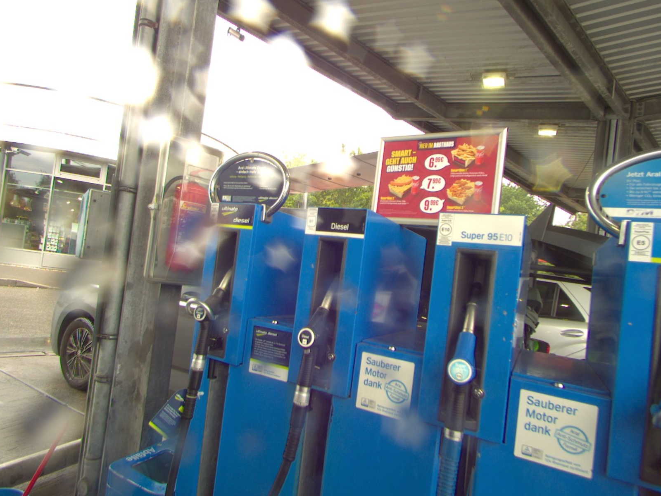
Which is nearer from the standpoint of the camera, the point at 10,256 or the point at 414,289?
the point at 414,289

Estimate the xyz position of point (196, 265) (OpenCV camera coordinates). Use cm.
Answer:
(-61, 8, 183)

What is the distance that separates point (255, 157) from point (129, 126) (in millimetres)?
1044

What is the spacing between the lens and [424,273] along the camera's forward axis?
1.60 metres

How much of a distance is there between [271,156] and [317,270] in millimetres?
423

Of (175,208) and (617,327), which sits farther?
(175,208)

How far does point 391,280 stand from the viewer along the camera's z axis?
1351 mm

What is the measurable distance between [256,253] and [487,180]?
0.82 metres

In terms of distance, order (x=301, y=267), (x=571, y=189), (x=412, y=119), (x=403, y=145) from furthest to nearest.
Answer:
1. (x=571, y=189)
2. (x=301, y=267)
3. (x=412, y=119)
4. (x=403, y=145)

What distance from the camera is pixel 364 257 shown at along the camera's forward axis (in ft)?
3.65

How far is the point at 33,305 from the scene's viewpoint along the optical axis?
24.5 feet

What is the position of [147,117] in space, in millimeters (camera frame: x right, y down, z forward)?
(-924, -631, 2024)

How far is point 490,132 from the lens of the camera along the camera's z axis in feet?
4.41

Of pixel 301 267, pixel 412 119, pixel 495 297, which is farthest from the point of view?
pixel 495 297

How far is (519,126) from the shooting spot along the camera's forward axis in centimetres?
124

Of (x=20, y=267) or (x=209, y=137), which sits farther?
(x=20, y=267)

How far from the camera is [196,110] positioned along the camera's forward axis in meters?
1.92

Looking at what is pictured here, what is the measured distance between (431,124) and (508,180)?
312 mm

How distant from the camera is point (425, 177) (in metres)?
1.32

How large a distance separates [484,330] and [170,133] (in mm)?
1893

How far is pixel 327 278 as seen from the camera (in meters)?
1.81

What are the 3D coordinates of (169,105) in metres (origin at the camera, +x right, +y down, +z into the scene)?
(-0.81, -0.68, 2.01)

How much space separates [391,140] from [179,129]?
110cm
